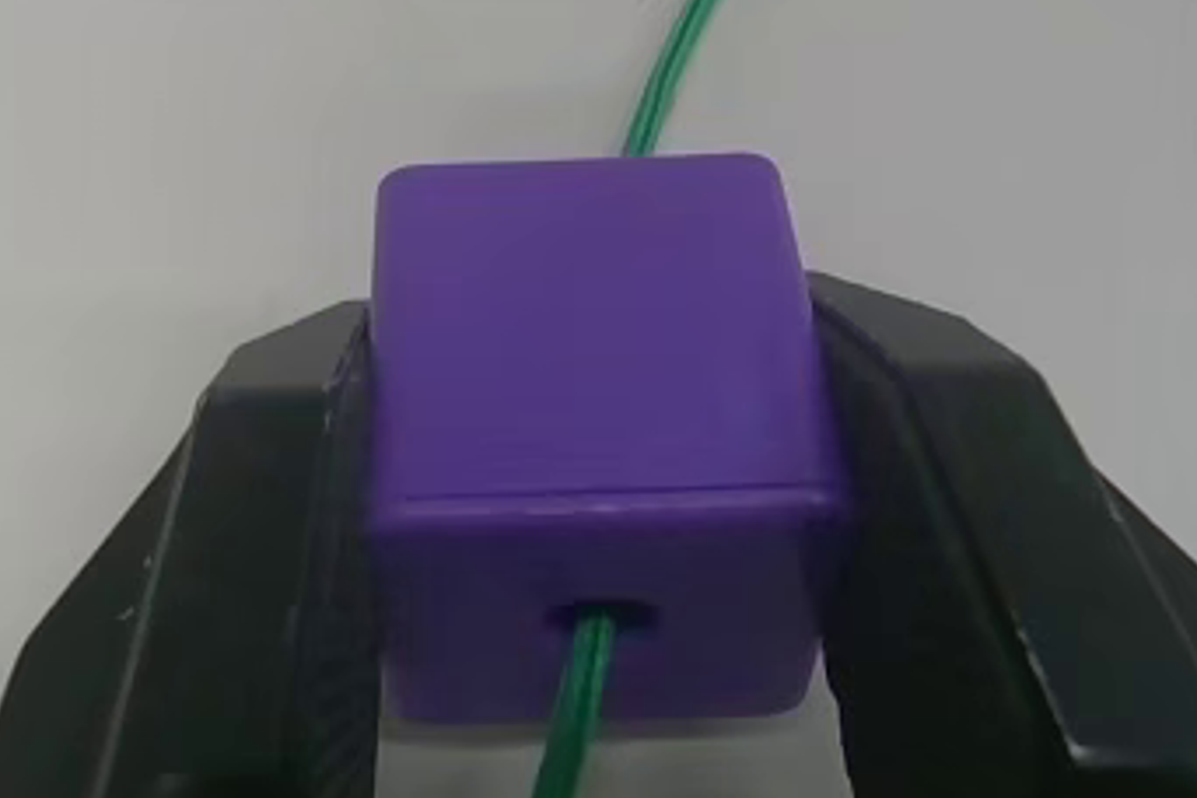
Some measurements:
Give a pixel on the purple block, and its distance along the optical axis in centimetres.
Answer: (600, 425), 8.2cm
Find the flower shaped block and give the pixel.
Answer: I can't tell, because I don't see any flower shaped block.
